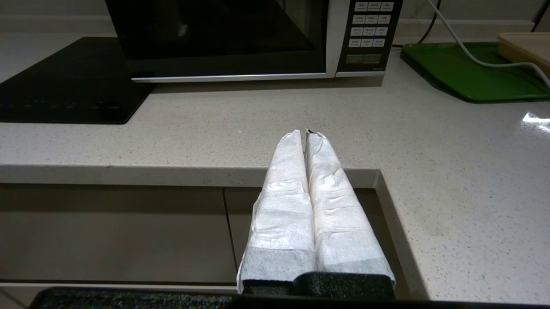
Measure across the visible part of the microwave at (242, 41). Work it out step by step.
True span ≈ 48.6 cm
Opposite edges: (119, 41), (392, 41)
Span in the image = 392 − 119 = 273 px
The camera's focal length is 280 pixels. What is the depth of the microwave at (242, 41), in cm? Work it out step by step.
Distance = focal length × true span / span in the image = 280 × 48.6 / 273 = 49.8 cm
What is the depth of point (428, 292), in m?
0.254
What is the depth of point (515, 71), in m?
0.612
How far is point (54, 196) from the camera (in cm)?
44.9
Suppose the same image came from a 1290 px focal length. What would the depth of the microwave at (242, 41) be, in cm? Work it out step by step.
Distance = focal length × true span / span in the image = 1290 × 48.6 / 273 = 229.6 cm
